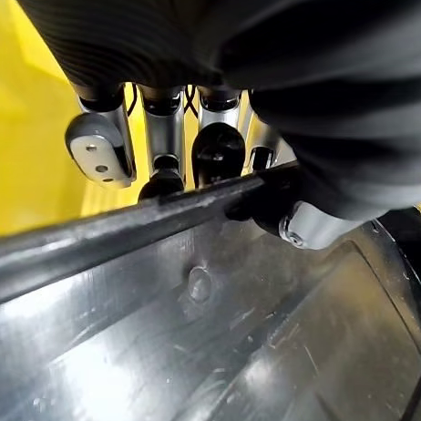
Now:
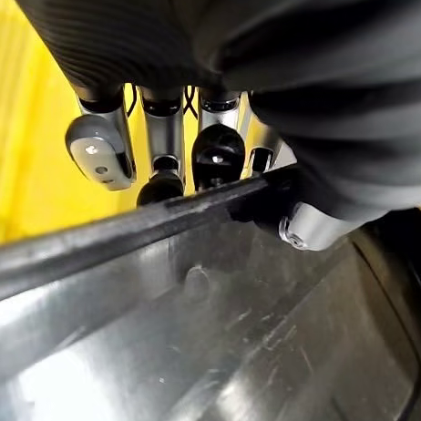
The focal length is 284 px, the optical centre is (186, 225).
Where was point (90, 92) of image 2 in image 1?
on the gripper
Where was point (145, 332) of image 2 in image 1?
moved
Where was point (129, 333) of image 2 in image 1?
moved
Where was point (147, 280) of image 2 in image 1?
moved
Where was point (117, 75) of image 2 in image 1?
on the gripper
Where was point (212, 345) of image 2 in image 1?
moved
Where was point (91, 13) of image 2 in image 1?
on the gripper
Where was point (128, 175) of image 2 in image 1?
on the gripper
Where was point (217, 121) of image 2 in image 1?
on the gripper
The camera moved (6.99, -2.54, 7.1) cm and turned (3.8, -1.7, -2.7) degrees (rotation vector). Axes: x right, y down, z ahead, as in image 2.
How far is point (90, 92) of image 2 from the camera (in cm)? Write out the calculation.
Same point in image 1: it moves with the camera, so can't triangulate
Depth by eye ≈ 9.7 cm
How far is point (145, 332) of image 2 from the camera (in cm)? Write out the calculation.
Same point in image 1: it moved, so can't triangulate
Depth by eye ≈ 8.0 cm
